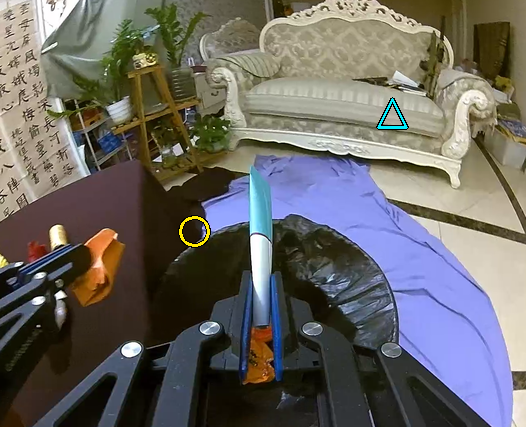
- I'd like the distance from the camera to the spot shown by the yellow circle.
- 0.53 meters
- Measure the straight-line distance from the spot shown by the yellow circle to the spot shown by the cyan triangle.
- 1.22 meters
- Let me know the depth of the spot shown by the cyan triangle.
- 1.18 meters
